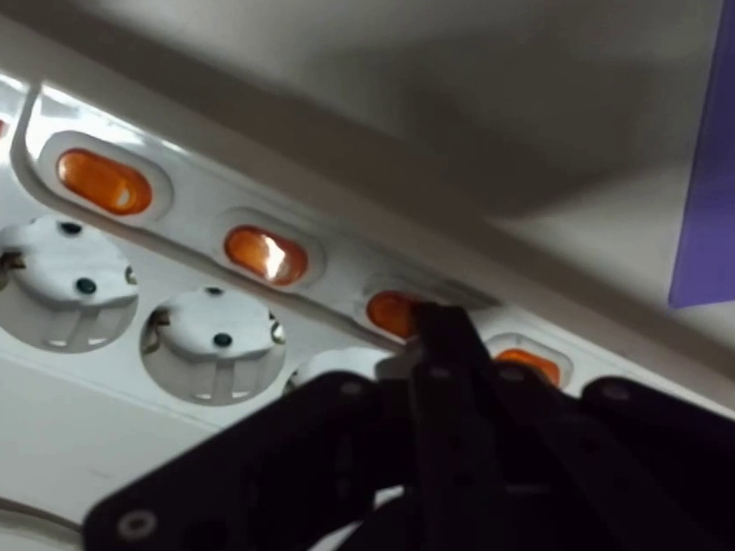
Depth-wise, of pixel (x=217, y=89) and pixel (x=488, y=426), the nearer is pixel (x=488, y=426).
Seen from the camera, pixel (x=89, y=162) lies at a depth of 5 inches.
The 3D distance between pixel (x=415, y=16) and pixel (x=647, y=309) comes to 5 inches.
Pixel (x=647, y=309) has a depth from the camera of 9 inches.
